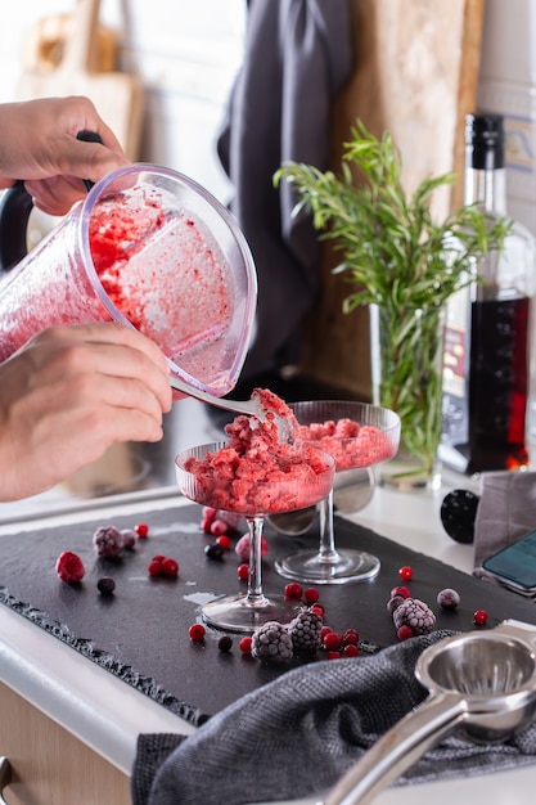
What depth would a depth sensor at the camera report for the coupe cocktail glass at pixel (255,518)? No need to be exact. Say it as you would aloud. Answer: five feet
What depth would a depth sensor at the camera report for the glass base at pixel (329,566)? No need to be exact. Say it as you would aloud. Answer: five feet
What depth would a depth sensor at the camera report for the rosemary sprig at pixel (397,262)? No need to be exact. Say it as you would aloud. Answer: six feet
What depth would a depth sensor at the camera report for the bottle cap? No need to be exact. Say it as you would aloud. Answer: six feet
